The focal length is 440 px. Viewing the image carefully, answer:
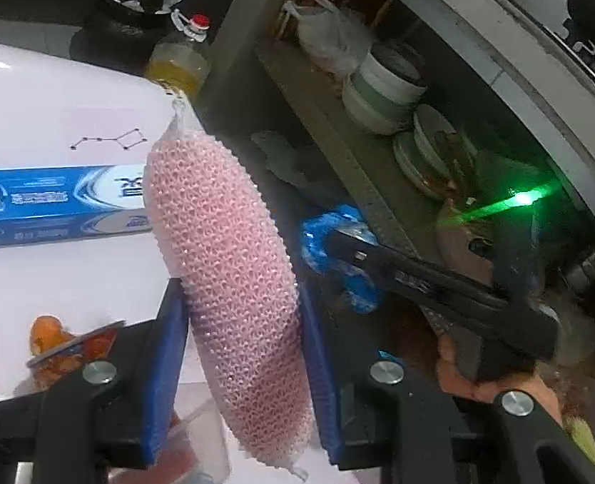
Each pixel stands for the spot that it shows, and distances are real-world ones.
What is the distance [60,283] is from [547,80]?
0.58 meters

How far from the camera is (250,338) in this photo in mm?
112

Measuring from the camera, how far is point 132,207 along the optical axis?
31.1 cm

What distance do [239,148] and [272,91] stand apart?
0.642 feet

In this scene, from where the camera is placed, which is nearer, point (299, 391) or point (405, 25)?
point (299, 391)

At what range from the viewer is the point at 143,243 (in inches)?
13.36

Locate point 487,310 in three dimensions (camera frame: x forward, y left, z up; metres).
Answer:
(0.225, -0.105, -0.040)

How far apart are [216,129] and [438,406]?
1243 millimetres

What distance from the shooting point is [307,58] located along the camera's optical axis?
3.314 feet

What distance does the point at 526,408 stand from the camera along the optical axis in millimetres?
70

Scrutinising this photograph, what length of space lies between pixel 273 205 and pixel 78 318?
93.4 cm

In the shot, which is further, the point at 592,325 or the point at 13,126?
the point at 592,325

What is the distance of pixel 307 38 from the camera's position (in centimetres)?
97.0

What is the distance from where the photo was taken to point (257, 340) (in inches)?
4.42

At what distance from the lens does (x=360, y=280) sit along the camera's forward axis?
0.32 meters

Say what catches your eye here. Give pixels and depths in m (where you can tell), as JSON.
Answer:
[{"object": "red can", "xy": [60, 347], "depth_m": 0.188}, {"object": "blue toothpaste box", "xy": [51, 208], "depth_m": 0.270}, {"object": "clear tub", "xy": [171, 472]}]

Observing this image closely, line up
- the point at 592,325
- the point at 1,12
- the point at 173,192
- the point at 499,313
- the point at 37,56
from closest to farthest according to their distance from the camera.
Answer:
the point at 173,192 < the point at 499,313 < the point at 37,56 < the point at 592,325 < the point at 1,12

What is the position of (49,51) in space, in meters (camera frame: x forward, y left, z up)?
(1.062, 0.732, 0.553)
